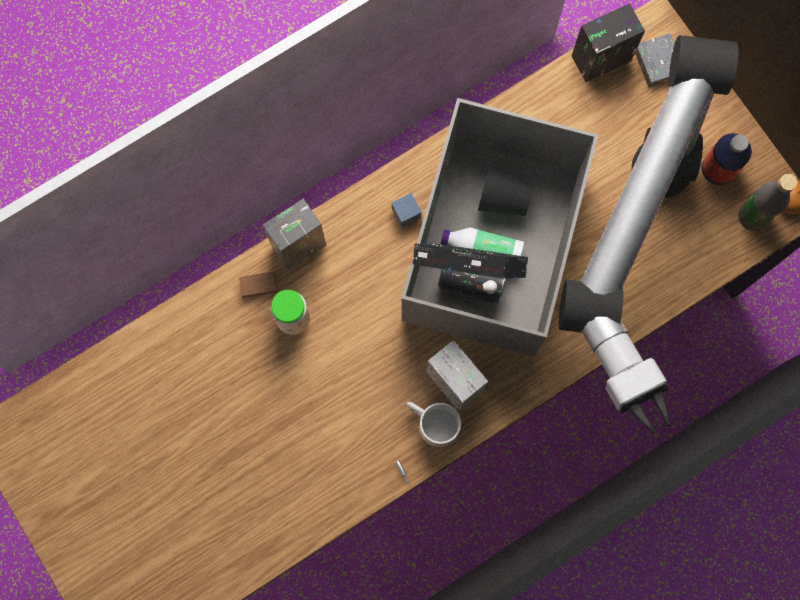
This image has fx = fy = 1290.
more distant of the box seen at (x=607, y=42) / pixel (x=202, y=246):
Pixel (x=202, y=246).
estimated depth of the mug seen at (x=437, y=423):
2.41 m.
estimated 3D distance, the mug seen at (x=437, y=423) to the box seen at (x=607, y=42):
0.78 m.
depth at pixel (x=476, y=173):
2.51 m.
